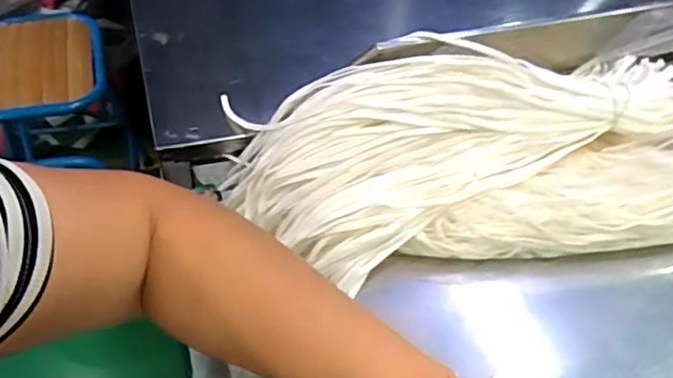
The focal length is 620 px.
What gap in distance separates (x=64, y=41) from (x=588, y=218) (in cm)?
111.8

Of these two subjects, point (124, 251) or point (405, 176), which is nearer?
point (124, 251)

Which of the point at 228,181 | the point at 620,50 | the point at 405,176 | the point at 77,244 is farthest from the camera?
the point at 620,50

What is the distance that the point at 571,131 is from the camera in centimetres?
56.7

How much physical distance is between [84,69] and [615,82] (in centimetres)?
107.6

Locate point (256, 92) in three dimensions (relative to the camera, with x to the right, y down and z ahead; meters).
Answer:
(-0.092, -0.110, 0.709)

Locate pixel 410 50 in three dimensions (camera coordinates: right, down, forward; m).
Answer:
(0.067, -0.126, 0.571)

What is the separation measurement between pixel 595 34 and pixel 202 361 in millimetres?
670

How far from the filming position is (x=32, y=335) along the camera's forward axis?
1.103 ft

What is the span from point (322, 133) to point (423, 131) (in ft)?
0.283

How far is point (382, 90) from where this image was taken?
0.548 metres

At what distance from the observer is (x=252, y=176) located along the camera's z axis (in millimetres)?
563

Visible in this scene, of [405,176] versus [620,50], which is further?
[620,50]

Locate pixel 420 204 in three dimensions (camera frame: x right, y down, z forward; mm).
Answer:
(69, 13, 522)

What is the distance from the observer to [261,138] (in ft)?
1.946

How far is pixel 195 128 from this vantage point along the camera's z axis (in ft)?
2.005

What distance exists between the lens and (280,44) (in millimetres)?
735

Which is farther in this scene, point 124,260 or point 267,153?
point 267,153

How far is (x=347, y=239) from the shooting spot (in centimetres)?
51.3

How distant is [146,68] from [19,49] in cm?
81.0

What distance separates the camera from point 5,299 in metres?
0.257

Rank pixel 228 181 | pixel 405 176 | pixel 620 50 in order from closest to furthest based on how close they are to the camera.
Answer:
1. pixel 405 176
2. pixel 228 181
3. pixel 620 50

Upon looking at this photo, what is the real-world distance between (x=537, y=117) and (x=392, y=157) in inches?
5.57
